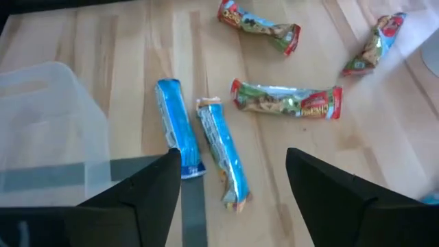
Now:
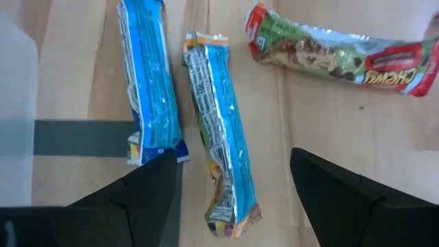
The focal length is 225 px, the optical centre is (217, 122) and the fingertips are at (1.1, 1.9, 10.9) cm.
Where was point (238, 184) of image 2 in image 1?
[237, 179]
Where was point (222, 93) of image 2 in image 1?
[222, 130]
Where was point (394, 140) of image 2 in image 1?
[326, 146]
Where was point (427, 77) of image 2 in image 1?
[337, 108]
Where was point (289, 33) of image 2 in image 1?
[255, 93]
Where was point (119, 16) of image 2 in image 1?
[157, 93]
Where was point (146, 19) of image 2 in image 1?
[174, 94]
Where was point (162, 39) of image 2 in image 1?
[182, 104]
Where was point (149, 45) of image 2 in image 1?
[177, 109]
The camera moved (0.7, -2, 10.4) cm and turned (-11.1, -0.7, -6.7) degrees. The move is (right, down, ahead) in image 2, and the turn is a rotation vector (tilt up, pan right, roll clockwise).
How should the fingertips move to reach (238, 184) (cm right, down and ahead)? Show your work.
Same point in image 1: (237, 179)
Lens distortion: small
With the camera's turn undone = (237, 179) rotated by (11.1, 0.7, 6.7) degrees = (235, 136)
Parallax in y = 136 - 184 = -48 px
Pixels from centre = 136 - 122 = 14 px
Depth = (focal length · move down - pixels from centre · move ahead) / parallax = (225 · (-2) - 14 · 10.4) / (-48) = (-450 - 145.6) / (-48) = -595.6 / (-48) = 12.4 cm
Right of the camera = (x - centre x) · depth / focal length = (238 - 217) · 12.4 / 225 = 1.2 cm
Down from the camera = (y - centre y) · depth / focal length = (184 - 122) · 12.4 / 225 = 3.4 cm
Offset = (right, down, depth) - fingertips = (1.2, 3.4, 12.4) - (1.1, 1.9, 10.9) = (0.1, 1.5, 1.5) cm
Between the fingers? no
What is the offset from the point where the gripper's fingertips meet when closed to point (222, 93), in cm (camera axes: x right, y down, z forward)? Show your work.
Same point in image 1: (222, 130)
Lens distortion: small
With the camera's turn undone = (222, 130) rotated by (11.1, 0.7, 6.7) degrees = (226, 87)
Parallax in y = 87 - 93 = -6 px, too small to triangulate
Depth by eye ≈ 13.5 cm
Right of the camera = (x - centre x) · depth / focal length = (222 - 217) · 13.5 / 225 = 0.3 cm
Down from the camera = (y - centre y) · depth / focal length = (93 - 122) · 13.5 / 225 = -1.7 cm
Offset = (right, down, depth) - fingertips = (0.3, -1.7, 13.5) - (1.1, 1.9, 10.9) = (-0.8, -3.6, 2.6) cm
Between the fingers? no
